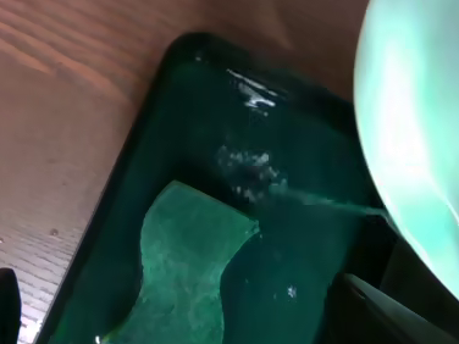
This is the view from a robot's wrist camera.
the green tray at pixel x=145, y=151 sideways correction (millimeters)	19 to the left
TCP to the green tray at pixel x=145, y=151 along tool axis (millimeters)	180
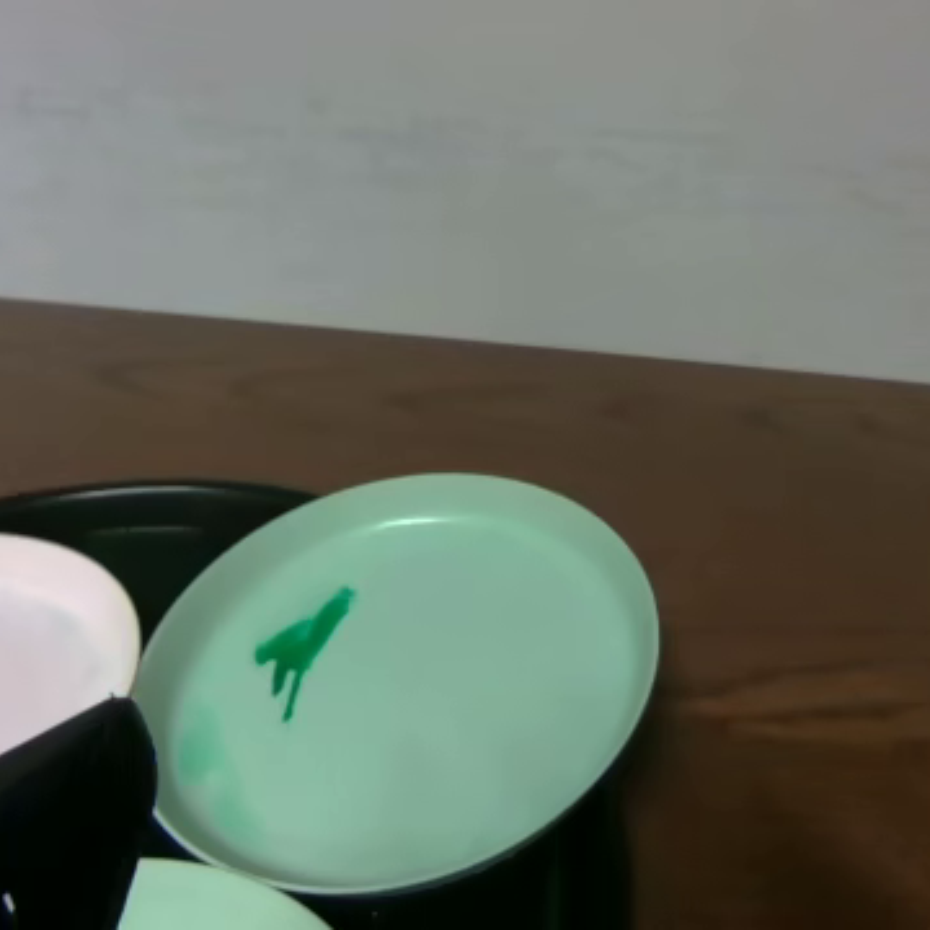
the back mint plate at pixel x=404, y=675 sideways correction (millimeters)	54 to the left
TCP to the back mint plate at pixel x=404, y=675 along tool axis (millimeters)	174
